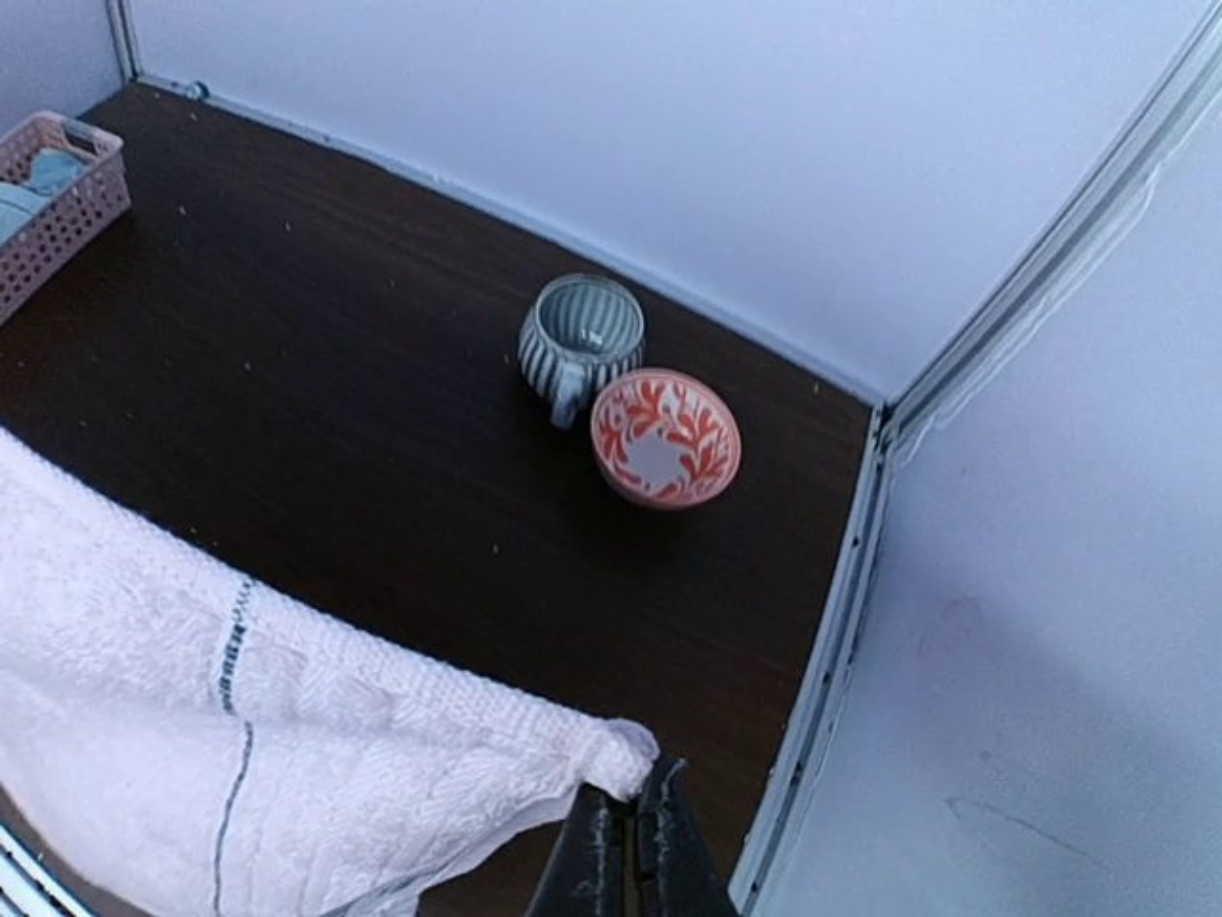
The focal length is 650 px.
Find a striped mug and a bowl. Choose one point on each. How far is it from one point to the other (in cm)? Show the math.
Striped mug: at (583, 329), depth ≈ 51.4 cm
Bowl: at (669, 444), depth ≈ 51.5 cm
Difference across the image ≈ 11.5 cm
Depth difference = 51.5 − 51.4 = 0.1 cm
Distance = √(difference across the image² + depth difference²) = √(11.5² + 0.1²) = 11.5 cm
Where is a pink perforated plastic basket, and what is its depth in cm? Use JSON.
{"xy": [96, 199], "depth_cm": 47.6}
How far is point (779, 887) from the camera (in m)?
0.381
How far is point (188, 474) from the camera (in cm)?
41.9
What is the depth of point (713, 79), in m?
0.473
